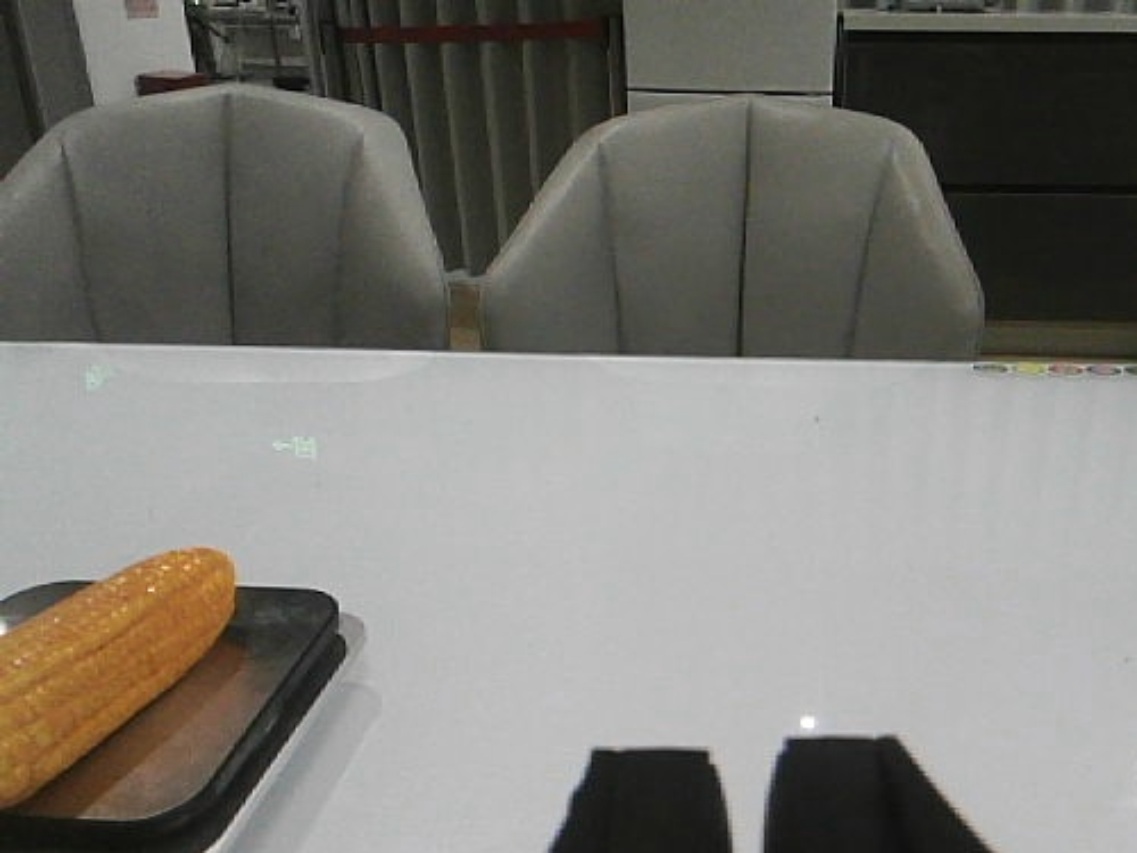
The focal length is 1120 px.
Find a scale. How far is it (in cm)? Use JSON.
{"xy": [114, 847], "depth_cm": 33.6}
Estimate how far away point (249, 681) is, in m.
0.398
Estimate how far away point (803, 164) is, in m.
1.109
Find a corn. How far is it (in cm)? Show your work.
Pixel: (87, 660)
Edge pixels: (55, 607), (137, 710)
Apparent size = sqrt((137 - 55)**2 + (710 - 607)**2) = 132 px
True size ~ 4.2 cm
Depth = focal length * true size / apparent size = 1120 * 4.2 / 132 = 35.6 cm
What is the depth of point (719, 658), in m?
0.486
